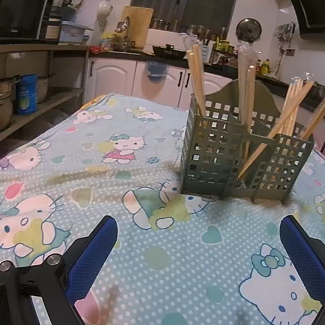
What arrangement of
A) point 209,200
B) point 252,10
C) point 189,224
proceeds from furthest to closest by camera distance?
point 252,10 > point 209,200 > point 189,224

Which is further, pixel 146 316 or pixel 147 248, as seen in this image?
pixel 147 248

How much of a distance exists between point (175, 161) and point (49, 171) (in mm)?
202

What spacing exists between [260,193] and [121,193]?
0.636ft

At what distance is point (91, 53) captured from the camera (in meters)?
1.396

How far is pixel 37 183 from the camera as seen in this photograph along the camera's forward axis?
225 millimetres

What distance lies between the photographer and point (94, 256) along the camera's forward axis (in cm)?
8.6

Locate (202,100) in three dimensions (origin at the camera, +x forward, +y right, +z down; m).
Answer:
(0.209, 0.042, -0.068)

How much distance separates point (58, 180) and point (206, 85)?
61.92 inches

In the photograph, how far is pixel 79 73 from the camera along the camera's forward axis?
57.79 inches

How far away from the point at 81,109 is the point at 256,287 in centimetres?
53.9

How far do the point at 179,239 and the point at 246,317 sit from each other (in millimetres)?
102

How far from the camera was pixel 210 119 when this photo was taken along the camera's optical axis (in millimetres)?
216

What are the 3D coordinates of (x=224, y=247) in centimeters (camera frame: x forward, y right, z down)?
(18.8, 6.2, 8.8)

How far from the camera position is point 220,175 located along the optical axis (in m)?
0.252

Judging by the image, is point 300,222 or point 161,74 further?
point 161,74

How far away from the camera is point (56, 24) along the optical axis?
0.827 metres

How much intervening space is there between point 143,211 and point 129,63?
1538 mm

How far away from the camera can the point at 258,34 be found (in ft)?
5.648

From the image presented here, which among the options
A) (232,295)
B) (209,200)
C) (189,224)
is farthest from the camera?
(209,200)

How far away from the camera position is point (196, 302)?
13.2cm

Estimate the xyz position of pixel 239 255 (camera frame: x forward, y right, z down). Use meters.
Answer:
(0.178, 0.076, 0.096)

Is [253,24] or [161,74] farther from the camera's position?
[253,24]
